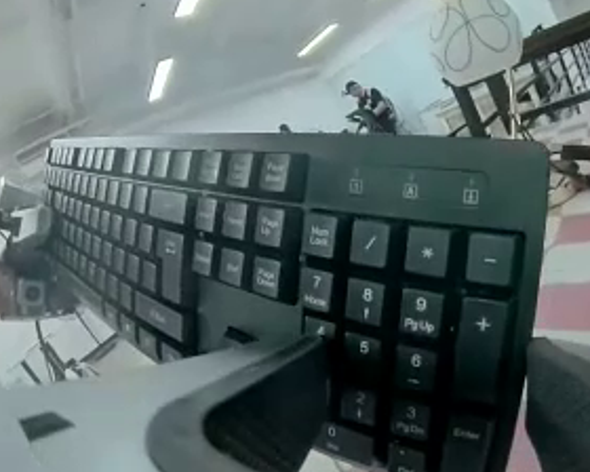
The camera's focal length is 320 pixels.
- Tell me how far into the scene the keyboard at column 386, row 258 sits, measured from the camera. (Unit: centimeters)
- Somewhere near 10.1 cm.
- what is distance of the surface at column 146, row 121 to the camera
(Unit: centimeters)
- The camera is 540.0 cm from the surface at column 146, row 121.
- Is the surface at column 540, row 241 nearer to the camera than the surface at column 237, row 20, or the other way round?
- Pretty sure it's the surface at column 540, row 241.
- the depth at the surface at column 407, row 190? (Unit: centimeters)
- Estimated at 9.6 cm.
- What depth does the camera see the surface at column 481, row 359 at? (Unit: centimeters)
- 8.6 cm or so.
